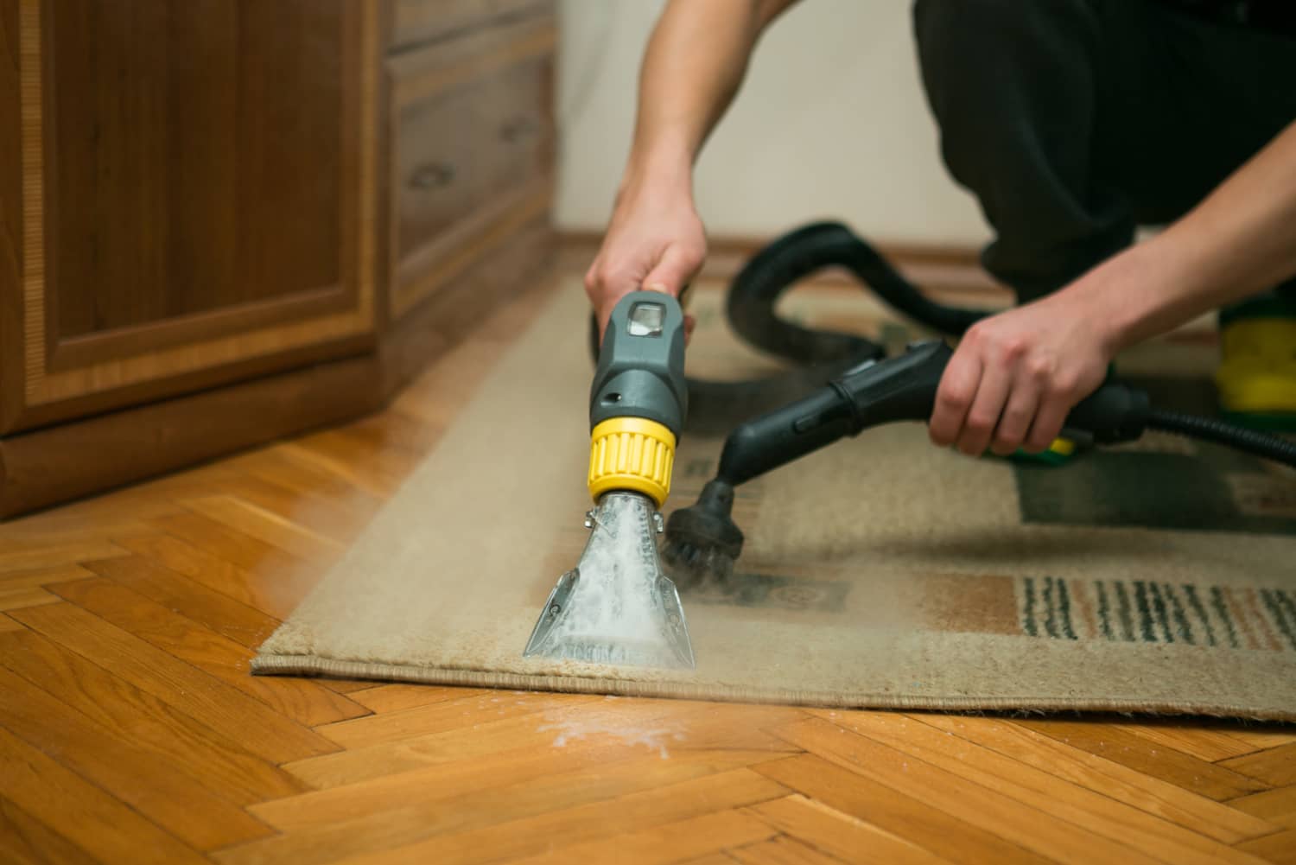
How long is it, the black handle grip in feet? 0.8 feet
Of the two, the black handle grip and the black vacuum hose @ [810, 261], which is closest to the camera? The black handle grip
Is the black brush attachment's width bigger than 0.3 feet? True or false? False
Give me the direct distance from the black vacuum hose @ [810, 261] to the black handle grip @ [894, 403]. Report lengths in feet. 1.7 feet
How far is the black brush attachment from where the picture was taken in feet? 3.8 feet
